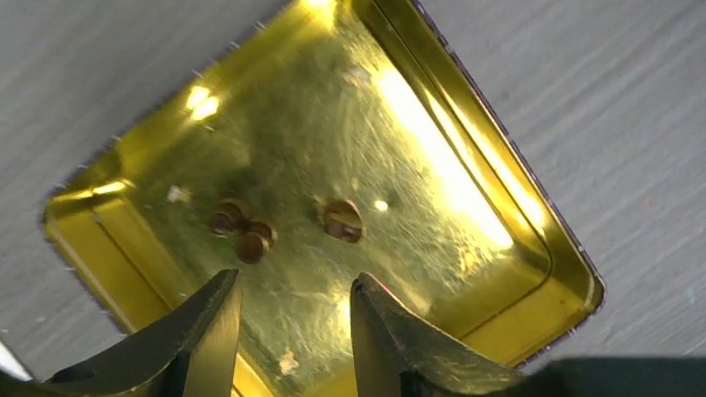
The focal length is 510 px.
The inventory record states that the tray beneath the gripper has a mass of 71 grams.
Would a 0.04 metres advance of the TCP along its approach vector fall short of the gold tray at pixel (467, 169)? Yes.
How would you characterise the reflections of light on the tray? Bright, with strong glare
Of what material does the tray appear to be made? The tray appears to be made of polished metal.
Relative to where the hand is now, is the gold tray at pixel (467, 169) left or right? Right.
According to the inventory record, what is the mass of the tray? 71 grams
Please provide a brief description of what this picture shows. A gripper with two dark fingers is positioned over a shiny gold tray holding a few small brown objects, on a grey surface with a wood-like grain.
